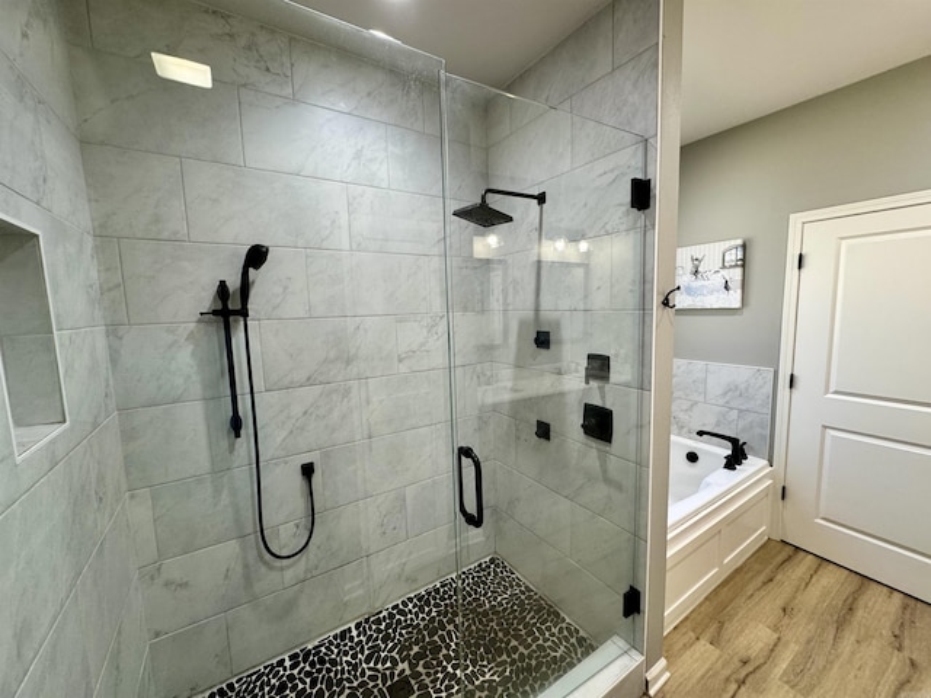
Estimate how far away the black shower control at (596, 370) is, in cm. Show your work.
Edge pixels: (597, 353), (597, 382)
Actual size ~ 12.6 cm
Apparent size = 382 - 353 = 29 px
Focal length ~ 360 px
Depth = focal length * actual size / apparent size = 360 * 12.6 / 29 = 156.4 cm
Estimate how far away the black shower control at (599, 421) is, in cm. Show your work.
Edge pixels: (597, 404), (597, 440)
Actual size ~ 15.4 cm
Apparent size = 440 - 404 = 36 px
Depth = focal length * actual size / apparent size = 360 * 15.4 / 36 = 154.0 cm
